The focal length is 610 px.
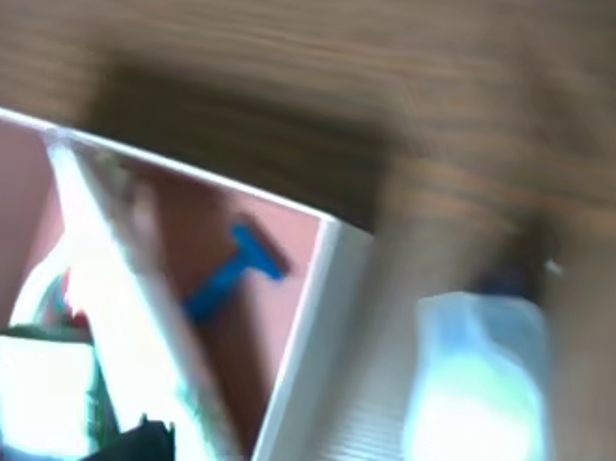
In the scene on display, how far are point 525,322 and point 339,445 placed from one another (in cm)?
15.1

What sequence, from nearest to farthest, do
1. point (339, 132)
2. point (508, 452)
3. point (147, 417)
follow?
1. point (508, 452)
2. point (147, 417)
3. point (339, 132)

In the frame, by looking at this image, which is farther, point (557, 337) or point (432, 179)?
point (432, 179)

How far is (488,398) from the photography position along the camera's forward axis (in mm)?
175

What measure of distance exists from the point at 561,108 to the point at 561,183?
1.53 inches

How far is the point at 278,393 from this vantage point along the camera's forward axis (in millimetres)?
234

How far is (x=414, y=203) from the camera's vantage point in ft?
1.036

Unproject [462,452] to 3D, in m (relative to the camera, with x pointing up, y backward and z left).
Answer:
(-0.069, -0.181, -0.048)

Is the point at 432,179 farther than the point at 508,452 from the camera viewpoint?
Yes

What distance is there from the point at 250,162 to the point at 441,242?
0.377ft

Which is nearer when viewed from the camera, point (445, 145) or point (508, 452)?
point (508, 452)

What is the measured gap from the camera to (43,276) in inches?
14.02

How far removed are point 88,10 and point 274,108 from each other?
5.16 inches

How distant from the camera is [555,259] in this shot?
0.293 meters

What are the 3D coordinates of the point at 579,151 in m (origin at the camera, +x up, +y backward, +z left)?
(0.041, -0.294, -0.139)

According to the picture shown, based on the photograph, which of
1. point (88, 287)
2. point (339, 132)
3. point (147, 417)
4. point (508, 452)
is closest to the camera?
point (508, 452)

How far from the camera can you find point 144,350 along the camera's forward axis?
0.281 meters

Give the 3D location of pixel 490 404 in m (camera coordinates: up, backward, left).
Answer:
(-0.053, -0.175, -0.055)

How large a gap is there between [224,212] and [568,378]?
0.202m

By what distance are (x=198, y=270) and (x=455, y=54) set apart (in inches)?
7.16

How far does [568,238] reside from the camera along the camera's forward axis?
0.292 meters

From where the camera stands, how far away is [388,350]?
12.31 inches

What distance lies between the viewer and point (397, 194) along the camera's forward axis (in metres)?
0.319
